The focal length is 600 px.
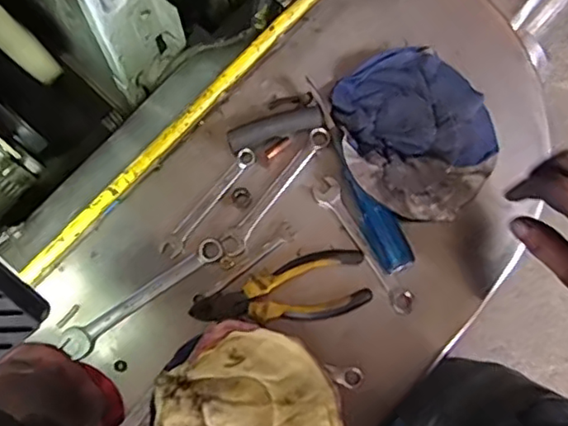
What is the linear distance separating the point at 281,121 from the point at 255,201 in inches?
3.24

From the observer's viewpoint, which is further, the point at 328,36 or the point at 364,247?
the point at 328,36

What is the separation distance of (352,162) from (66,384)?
0.323m

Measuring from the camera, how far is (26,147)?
0.820m

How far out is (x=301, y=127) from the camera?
575 mm

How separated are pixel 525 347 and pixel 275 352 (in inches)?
40.63

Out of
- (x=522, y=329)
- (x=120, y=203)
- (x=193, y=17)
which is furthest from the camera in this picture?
(x=522, y=329)

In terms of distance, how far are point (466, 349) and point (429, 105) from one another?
97.5 cm

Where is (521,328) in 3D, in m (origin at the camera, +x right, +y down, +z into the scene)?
(0.529, 0.259, 1.376)

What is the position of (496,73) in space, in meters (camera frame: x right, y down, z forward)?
(0.209, -0.138, 0.606)

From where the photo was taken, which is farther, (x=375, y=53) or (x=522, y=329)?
(x=522, y=329)

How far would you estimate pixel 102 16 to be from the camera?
0.754m

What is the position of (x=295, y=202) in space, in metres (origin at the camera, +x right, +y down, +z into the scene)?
(0.011, -0.010, 0.565)

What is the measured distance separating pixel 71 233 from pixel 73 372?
0.129 m

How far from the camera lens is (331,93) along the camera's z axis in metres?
0.585

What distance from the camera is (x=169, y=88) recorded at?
0.843 meters

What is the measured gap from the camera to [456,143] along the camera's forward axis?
0.573 m

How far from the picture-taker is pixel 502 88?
60.1cm

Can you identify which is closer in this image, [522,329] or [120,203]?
[120,203]

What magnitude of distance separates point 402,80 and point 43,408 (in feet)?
1.455

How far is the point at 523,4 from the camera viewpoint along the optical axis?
943 mm

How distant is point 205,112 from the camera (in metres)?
0.588

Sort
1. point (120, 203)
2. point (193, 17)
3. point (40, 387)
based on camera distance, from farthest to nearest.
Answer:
point (193, 17) → point (120, 203) → point (40, 387)
